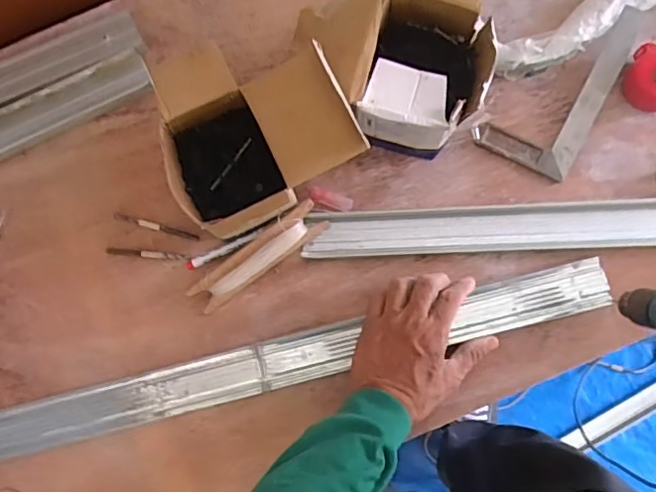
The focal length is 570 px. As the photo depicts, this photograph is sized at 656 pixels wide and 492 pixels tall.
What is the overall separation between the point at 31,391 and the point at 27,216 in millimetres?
193

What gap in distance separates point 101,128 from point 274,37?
222 millimetres

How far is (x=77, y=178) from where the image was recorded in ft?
2.078

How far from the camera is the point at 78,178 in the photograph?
633 mm

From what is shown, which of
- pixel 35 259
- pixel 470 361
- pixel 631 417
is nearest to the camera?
pixel 470 361

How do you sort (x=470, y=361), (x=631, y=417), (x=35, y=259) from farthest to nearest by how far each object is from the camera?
(x=631, y=417), (x=35, y=259), (x=470, y=361)

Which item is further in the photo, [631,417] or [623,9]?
[631,417]

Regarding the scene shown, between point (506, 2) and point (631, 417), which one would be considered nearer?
point (506, 2)

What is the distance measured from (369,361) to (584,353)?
0.226 m

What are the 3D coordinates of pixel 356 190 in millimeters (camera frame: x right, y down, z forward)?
(32, -60, 620)

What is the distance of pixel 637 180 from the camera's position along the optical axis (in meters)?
0.601

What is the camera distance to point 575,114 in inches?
23.80

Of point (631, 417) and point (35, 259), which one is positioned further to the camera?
point (631, 417)

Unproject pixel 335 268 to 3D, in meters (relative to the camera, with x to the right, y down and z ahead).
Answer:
(0.009, 0.024, 0.612)

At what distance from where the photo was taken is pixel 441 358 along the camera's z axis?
537mm

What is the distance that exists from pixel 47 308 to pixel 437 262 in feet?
1.397

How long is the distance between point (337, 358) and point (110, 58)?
421 mm

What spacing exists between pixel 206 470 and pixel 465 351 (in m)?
0.292

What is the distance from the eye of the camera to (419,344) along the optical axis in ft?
1.745

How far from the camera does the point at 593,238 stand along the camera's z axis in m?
0.589

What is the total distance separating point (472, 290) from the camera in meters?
0.572

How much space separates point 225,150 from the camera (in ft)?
1.930

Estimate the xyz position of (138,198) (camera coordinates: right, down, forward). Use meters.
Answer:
(-0.211, -0.053, 0.630)
